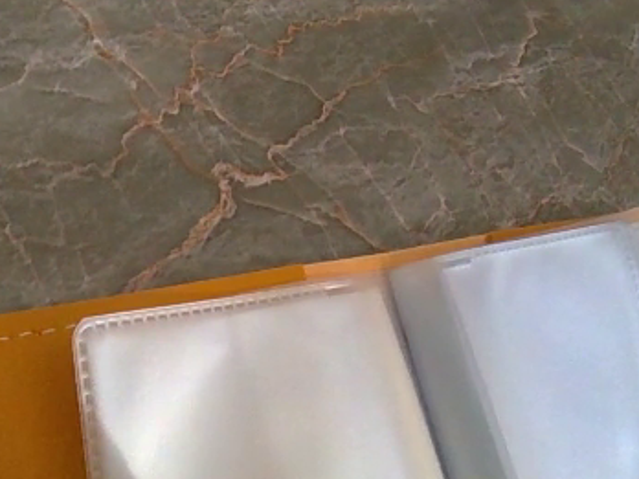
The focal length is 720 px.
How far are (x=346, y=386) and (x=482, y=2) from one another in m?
0.11

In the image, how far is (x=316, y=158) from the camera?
0.14 meters

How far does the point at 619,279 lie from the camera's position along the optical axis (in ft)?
0.50

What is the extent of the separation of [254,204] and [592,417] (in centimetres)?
7.1

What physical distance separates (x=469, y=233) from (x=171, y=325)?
0.07 m

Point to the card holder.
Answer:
(11, 461)

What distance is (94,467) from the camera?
89mm

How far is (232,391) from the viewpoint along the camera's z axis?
0.10 metres

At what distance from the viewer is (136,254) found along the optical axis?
10.7cm

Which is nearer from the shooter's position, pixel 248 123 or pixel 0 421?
pixel 0 421

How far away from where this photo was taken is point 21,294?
95 mm

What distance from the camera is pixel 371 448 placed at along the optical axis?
4.30 inches

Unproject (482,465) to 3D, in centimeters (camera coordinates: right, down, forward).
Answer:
(2.6, 3.7, 11.9)

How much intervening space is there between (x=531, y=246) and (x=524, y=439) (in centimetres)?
3.6

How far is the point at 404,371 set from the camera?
11.9 centimetres

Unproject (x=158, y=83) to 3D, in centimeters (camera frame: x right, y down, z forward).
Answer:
(-2.7, -2.6, 12.1)

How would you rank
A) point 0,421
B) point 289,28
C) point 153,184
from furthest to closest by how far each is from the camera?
point 289,28, point 153,184, point 0,421

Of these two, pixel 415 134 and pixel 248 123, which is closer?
pixel 248 123
